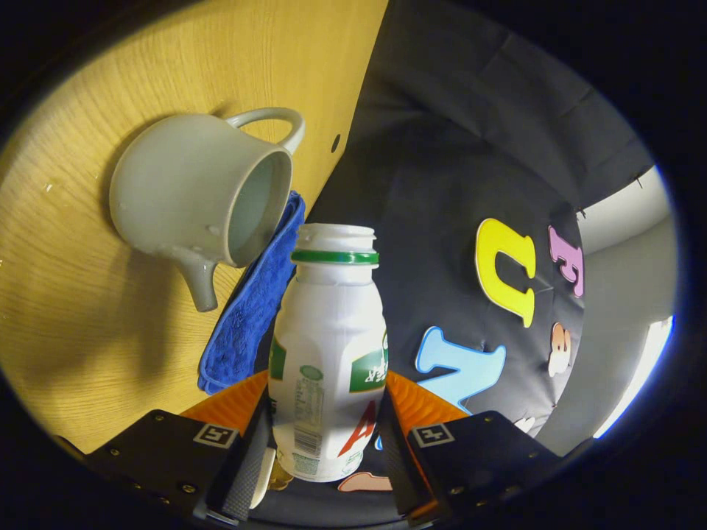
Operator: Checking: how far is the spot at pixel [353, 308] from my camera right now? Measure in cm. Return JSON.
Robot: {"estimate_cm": 9.2}
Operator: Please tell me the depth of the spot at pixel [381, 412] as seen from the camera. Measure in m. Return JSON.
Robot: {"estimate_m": 0.102}
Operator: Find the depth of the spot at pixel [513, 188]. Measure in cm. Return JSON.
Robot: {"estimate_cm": 69.7}
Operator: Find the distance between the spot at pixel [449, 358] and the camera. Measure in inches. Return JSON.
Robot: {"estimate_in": 18.0}
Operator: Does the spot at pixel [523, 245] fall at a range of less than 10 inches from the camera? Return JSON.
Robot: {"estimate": false}
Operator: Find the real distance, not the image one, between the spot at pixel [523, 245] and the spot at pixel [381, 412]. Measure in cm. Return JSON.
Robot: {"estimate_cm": 76.4}
